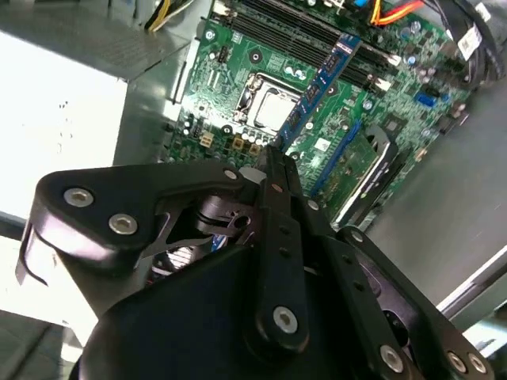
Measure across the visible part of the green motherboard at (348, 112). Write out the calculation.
Physical size ≈ 24.3 cm
Edge pixels: (195, 62), (433, 140)
Size in pixels = √((433 − 195)² + (140 − 62)²) = 250 px
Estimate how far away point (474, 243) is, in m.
0.222
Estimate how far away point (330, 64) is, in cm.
16.8
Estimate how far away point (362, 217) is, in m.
0.354
